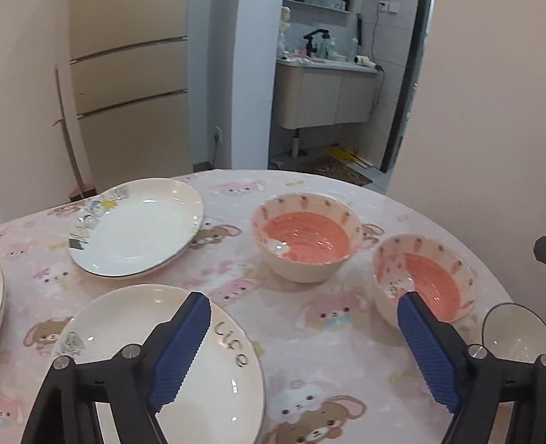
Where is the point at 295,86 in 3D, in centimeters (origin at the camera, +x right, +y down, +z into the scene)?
(11.1, -77.4, 143.7)

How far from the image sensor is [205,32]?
137.9 cm

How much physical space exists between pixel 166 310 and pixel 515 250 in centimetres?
57.6

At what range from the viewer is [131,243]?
1.128ft

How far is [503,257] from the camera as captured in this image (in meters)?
0.396

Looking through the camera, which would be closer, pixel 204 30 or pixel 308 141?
pixel 204 30

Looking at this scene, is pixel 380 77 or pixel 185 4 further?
pixel 380 77

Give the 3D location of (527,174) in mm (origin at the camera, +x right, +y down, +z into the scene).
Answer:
(436, -83, 317)

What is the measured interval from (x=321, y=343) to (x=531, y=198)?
0.439 metres

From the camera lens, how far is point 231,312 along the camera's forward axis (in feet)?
0.897

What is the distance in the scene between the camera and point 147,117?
1.077 m

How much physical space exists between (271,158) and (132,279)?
1.954 meters

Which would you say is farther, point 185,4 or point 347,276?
point 185,4

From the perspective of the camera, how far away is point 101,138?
1.011 m

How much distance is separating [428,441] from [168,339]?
0.792ft

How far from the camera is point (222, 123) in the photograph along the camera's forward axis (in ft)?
4.958

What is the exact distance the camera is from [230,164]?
158.5 centimetres
